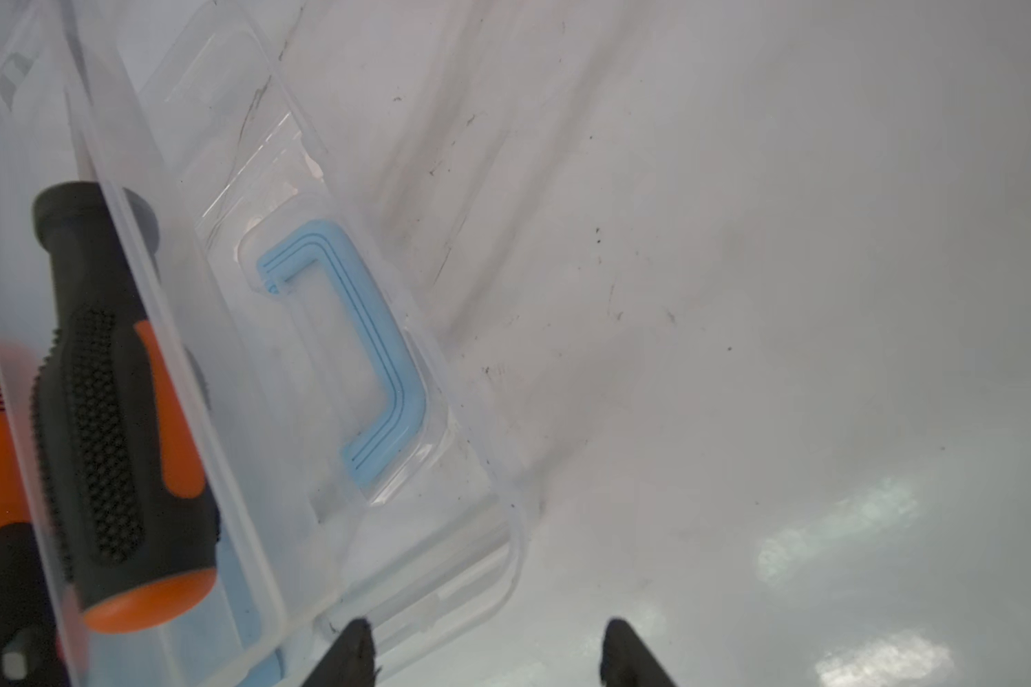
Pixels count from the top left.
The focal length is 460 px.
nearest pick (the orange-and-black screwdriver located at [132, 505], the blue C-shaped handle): the orange-and-black screwdriver
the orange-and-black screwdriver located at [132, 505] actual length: 9.2 cm
